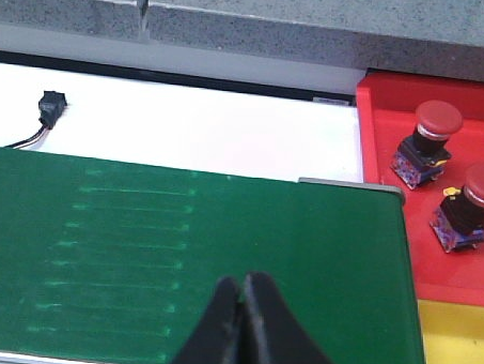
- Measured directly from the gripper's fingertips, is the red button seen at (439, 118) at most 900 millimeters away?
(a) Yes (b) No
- a
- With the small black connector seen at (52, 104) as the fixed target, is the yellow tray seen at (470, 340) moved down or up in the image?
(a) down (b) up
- b
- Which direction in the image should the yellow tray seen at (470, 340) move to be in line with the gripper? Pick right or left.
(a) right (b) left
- b
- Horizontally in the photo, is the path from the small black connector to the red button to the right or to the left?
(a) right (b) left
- a
